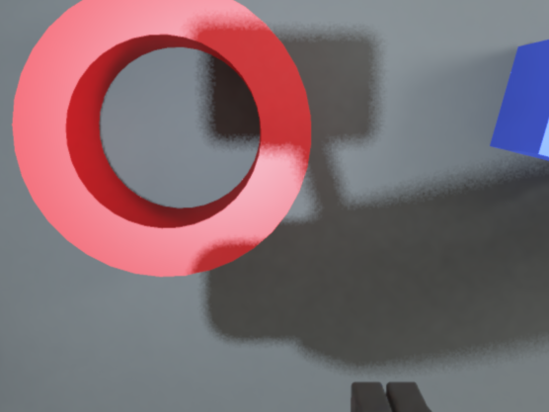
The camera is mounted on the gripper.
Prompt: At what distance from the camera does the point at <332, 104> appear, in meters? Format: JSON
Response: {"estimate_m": 0.271}

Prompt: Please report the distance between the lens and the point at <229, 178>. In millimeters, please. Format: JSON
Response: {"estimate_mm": 276}

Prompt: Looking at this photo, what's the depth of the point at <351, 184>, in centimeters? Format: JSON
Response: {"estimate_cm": 27.8}

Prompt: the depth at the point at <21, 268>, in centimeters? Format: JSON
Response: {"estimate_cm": 28.0}

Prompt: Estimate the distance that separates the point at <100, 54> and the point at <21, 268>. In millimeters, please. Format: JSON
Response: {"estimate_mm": 121}

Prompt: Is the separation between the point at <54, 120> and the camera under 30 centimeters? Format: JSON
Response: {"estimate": true}

